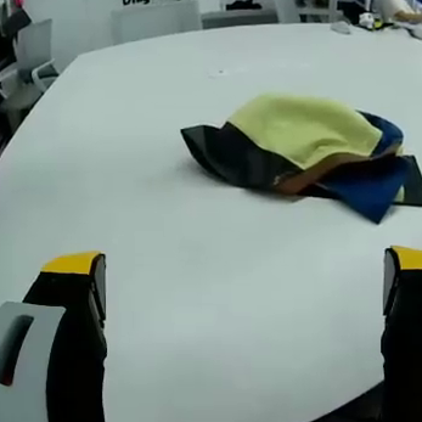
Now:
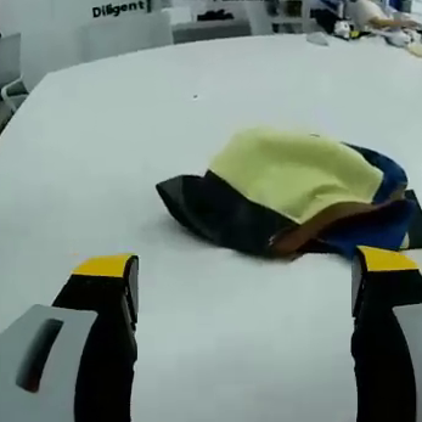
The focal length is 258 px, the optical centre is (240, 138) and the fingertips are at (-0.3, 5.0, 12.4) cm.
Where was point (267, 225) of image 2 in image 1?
[274, 168]
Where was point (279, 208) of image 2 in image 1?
[286, 155]
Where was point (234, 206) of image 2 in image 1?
[247, 152]
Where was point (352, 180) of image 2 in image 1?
[352, 136]
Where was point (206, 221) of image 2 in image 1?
[221, 163]
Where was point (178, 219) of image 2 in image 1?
[198, 160]
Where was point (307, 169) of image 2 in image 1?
[313, 125]
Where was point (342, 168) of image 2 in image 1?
[344, 126]
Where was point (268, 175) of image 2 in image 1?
[278, 128]
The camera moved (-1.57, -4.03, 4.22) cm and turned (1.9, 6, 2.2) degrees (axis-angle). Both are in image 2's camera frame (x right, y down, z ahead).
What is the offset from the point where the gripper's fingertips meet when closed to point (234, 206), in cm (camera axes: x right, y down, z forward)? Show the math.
Match in image 1: (247, 152)
Lens distortion: small
Corrected for the turn = (247, 152) rotated by (-1.9, -6, -2.2) degrees = (221, 161)
Shift in y = 161 - 206 = -45 px
Pixels from centre = 161 - 138 = 23 px
Depth = (focal length * move down - pixels from centre * move ahead) / shift = (258 * (-4.03) - 23 * 4.22) / (-45) = (-1039.74 - 97.06) / (-45) = -1136.8 / (-45) = 25.3 cm
Right of the camera = (x - centre x) * depth / focal length = (234 - 240) * 25.3 / 258 = -0.6 cm
Down from the camera = (y - centre y) * depth / focal length = (206 - 138) * 25.3 / 258 = 6.7 cm
Offset = (right, down, depth) - fingertips = (-0.6, 6.7, 25.3) - (-0.3, 5.0, 12.4) = (-0.3, 1.7, 12.9) cm
Between the fingers? no
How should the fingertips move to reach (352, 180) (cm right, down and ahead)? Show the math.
Match in image 1: (352, 136)
Lens distortion: too large to triangulate
Estimated depth ~ 25.0 cm
Right of the camera ~ 11.7 cm
Down from the camera ~ 4.4 cm
Offset = (right, down, depth) - fingertips = (11.7, 4.4, 25.0) - (-0.3, 5.0, 12.4) = (12.0, -0.6, 12.6) cm
Between the fingers? no
